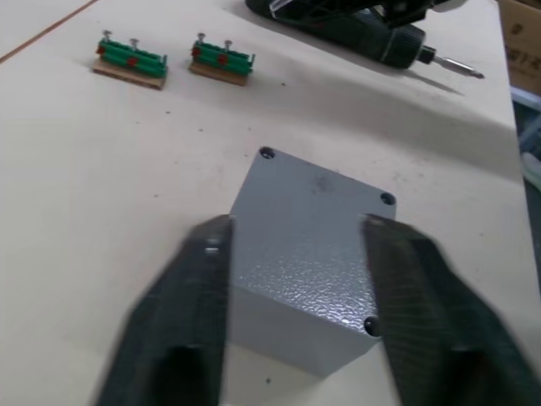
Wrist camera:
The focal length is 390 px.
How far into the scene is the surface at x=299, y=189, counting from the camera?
6.9 inches
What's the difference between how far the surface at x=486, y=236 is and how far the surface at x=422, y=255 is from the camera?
7.3 inches
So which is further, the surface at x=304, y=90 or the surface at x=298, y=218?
the surface at x=304, y=90
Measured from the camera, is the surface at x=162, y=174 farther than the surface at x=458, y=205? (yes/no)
no
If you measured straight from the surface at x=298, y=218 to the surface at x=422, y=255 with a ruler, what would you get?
3.6 inches
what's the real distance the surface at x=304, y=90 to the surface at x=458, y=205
5.6 inches
